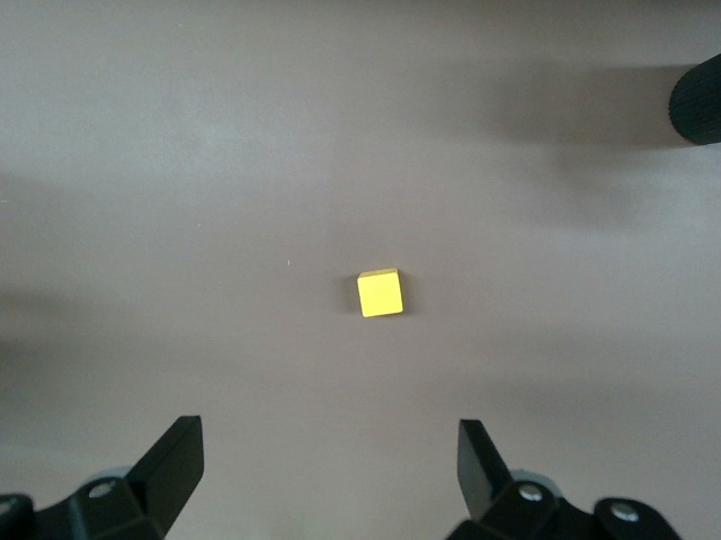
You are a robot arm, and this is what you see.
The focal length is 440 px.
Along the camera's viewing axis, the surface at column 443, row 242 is 22.3 in out.
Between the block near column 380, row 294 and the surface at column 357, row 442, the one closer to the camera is the block near column 380, row 294.
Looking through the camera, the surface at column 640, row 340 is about 22.3 in away.
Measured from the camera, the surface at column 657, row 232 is 21.5 in away.
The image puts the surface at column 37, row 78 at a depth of 22.5 in.
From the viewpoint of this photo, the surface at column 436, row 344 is 23.1 in away.
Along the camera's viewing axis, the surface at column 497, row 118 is 21.3 in out.
